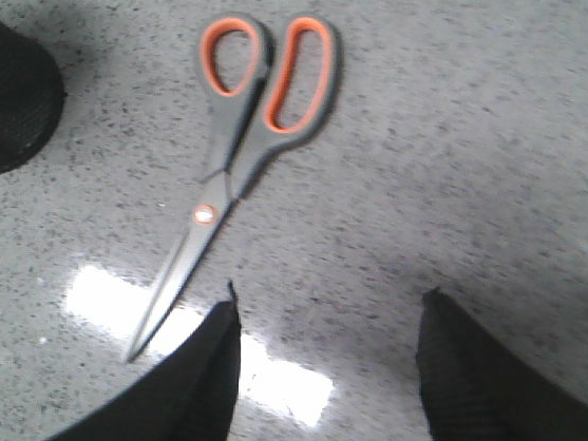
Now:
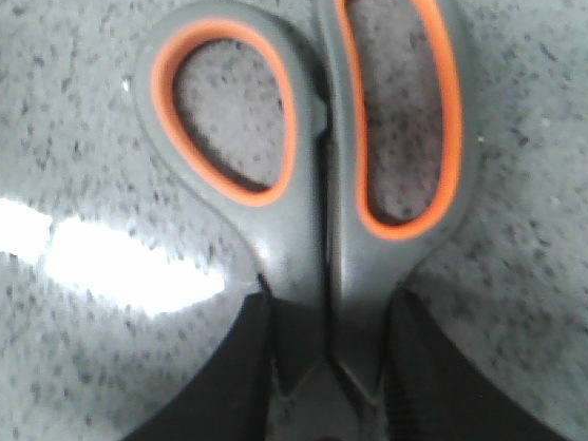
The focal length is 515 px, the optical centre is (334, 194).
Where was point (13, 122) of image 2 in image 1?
[131, 52]
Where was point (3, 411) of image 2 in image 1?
[115, 175]
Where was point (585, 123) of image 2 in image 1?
[392, 50]
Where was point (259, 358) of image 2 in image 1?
on the gripper
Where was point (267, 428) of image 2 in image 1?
on the gripper
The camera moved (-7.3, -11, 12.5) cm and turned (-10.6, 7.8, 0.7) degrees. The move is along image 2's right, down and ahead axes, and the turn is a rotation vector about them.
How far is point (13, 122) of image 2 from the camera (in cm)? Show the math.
In image 1: (131, 52)
Lens distortion: small
Without the rotation = (131, 52) rotated by (10.6, -7.8, -0.7) degrees = (22, -69)
Parallax in y = -69 - 122 = -191 px
Pixels from centre = -69 - 194 = -263 px
Depth = (focal length · move down - pixels from centre · move ahead) / parallax = (515 · (-11) - (-263) · 12.5) / (-191) = (-5665 - (-3287.5)) / (-191) = -2377.5 / (-191) = 12.4 cm
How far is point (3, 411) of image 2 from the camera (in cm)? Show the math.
In image 1: (115, 175)
Lens distortion: small
Without the rotation = (115, 175) rotated by (10.6, -7.8, -0.7) degrees = (19, 76)
Parallax in y = 76 - 411 = -335 px
Pixels from centre = 76 - 194 = -118 px
Depth = (focal length · move down - pixels from centre · move ahead) / parallax = (515 · (-11) - (-118) · 12.5) / (-335) = (-5665 - (-1475)) / (-335) = -4190 / (-335) = 12.5 cm
